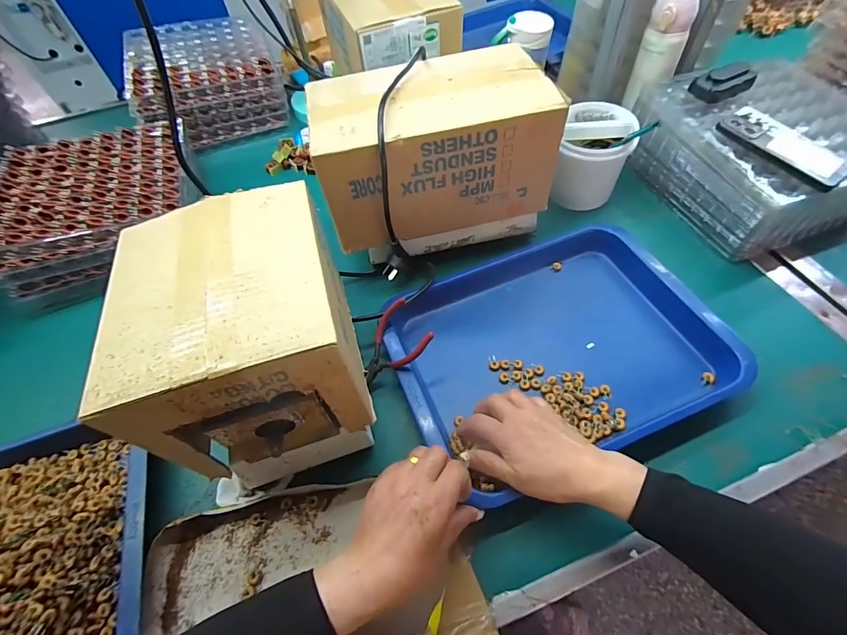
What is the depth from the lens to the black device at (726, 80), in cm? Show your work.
Edges: (691, 94), (755, 71)
Real size parallel to the image plane ≈ 10.5 cm
Apparent size = √((755 - 691)² + (94 - 71)²) = 68 px
Focal length ≈ 400 px
Distance from the camera = focal length × real size / apparent size = 400 × 10.5 / 68 = 61.8 cm
